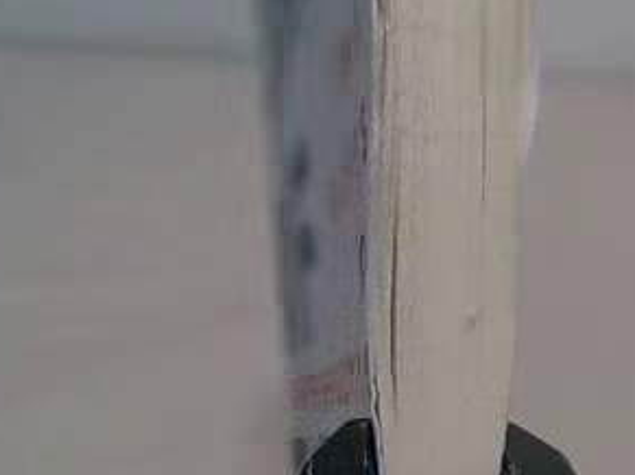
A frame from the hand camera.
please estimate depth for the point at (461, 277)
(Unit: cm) Close to 7.9 cm.
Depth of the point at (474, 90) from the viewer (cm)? Its depth is about 8.3 cm.
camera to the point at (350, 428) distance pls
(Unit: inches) Looks like 3.5 in.
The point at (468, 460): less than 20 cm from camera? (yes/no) yes
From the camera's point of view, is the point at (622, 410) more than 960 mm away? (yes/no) no
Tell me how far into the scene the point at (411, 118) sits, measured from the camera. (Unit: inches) 3.2 in.
